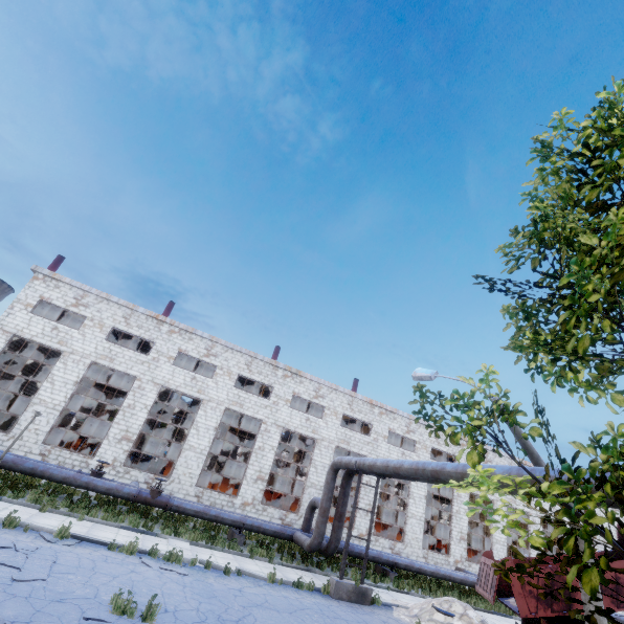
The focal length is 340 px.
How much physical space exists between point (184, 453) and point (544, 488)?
73.9ft

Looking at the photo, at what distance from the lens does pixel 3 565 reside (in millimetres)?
8035

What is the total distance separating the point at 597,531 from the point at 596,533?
0.02m

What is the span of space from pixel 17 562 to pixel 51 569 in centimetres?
79

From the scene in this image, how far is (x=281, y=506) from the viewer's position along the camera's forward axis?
26.1m

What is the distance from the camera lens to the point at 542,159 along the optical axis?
5.55 m

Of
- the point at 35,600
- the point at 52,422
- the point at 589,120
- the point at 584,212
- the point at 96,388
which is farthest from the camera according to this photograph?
the point at 96,388

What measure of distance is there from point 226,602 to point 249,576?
11.5 ft

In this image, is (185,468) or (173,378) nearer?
(185,468)

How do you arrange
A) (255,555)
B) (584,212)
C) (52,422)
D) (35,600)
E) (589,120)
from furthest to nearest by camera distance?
(52,422), (255,555), (35,600), (584,212), (589,120)

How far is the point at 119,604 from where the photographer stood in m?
7.39

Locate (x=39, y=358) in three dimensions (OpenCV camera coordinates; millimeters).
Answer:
(-21935, 3820, 27186)

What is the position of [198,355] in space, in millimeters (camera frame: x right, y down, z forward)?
(-8191, 3197, 24224)

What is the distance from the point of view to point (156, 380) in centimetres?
2260

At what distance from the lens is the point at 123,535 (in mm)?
13306

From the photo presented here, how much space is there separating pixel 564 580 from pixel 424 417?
14.2 metres

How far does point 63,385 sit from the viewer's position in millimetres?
20519

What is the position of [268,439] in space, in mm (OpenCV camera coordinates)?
(-3134, 9220, 24096)

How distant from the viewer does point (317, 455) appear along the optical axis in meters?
25.1

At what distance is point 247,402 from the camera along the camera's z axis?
24.4 metres

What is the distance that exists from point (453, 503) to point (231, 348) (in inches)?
895

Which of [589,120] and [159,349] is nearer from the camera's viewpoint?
[589,120]

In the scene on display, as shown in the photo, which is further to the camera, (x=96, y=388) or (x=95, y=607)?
(x=96, y=388)
